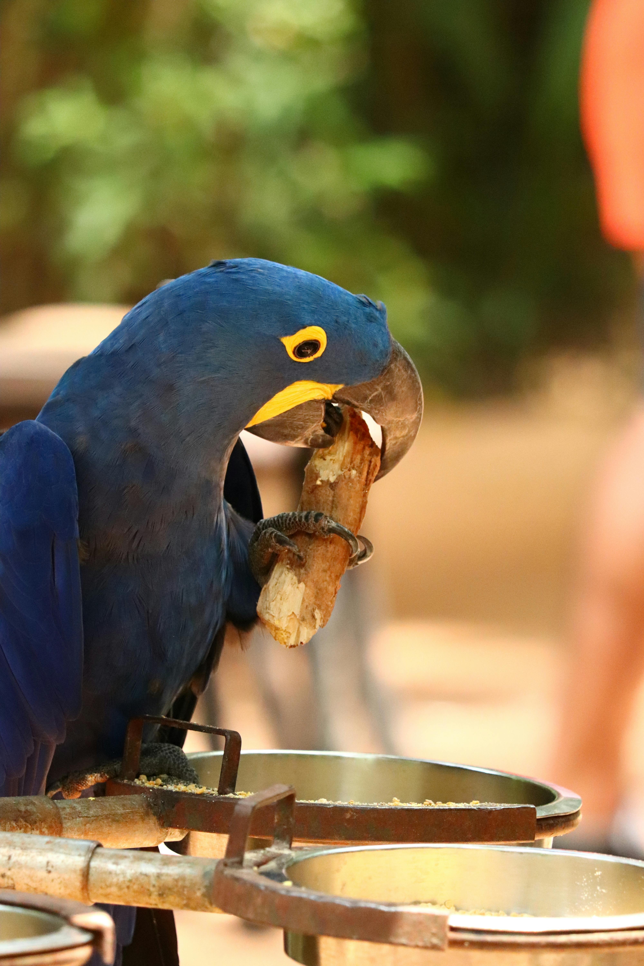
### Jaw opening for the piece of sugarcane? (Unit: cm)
2.9 cm

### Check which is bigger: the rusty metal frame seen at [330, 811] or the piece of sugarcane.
the rusty metal frame

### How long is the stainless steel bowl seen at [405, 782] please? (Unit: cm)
19.7 cm

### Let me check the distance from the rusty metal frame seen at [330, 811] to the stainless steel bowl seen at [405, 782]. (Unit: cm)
12.5 cm

